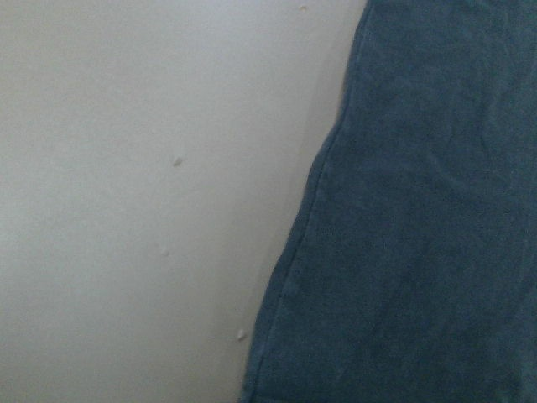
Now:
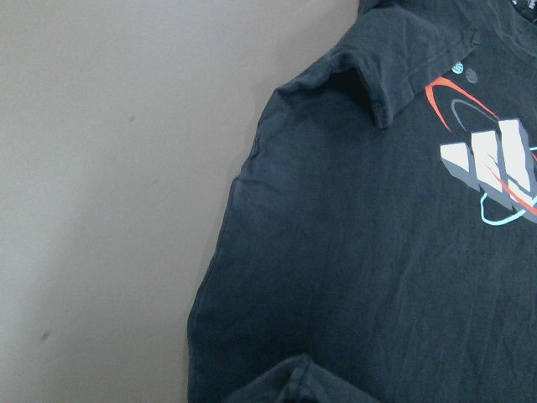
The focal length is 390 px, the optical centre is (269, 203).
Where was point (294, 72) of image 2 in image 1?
out of view
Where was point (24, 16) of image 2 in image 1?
out of view
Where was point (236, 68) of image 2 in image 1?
out of view
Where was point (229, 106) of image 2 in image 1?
out of view
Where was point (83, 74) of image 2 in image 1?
out of view
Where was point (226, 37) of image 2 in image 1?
out of view
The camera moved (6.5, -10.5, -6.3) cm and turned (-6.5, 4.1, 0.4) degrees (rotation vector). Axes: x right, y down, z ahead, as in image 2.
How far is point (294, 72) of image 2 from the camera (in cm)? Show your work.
Same point in image 1: out of view, so can't triangulate
Depth ~ 34.9 cm
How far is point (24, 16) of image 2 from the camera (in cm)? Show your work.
Same point in image 1: out of view, so can't triangulate
Depth ~ 28.4 cm
